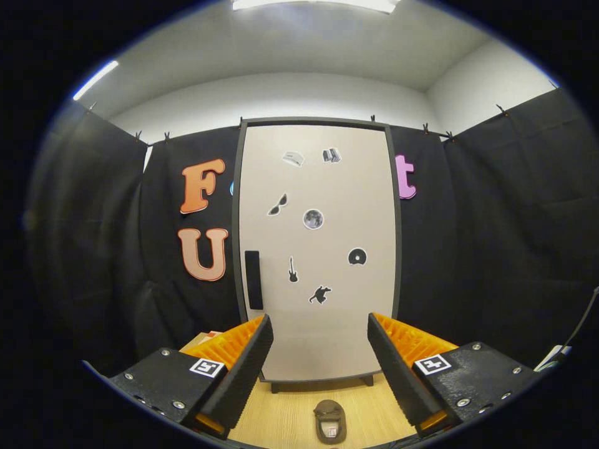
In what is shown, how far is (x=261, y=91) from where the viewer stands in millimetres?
1143

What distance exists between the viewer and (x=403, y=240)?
38.50 inches

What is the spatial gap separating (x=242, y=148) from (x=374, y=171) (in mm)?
317

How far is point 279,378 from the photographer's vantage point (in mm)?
416

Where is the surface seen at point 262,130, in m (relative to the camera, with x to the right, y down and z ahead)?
(-0.094, -0.260, 0.442)

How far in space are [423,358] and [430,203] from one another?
1149 millimetres

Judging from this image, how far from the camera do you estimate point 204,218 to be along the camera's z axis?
98.6cm

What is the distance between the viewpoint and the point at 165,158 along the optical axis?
100.6cm

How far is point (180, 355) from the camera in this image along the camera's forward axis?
0.229ft

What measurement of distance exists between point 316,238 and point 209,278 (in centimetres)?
78.7

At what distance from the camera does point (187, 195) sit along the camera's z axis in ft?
3.262

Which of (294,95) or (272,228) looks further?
(294,95)

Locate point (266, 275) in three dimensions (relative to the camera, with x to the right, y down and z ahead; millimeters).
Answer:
(-73, 124, 423)

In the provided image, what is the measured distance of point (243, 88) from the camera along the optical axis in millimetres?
1143

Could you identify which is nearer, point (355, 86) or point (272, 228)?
point (272, 228)

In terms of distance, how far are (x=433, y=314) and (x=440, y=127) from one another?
4.767ft

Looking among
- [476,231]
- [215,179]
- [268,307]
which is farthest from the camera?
[215,179]

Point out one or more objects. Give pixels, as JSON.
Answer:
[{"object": "wooden floor", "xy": [281, 418]}]
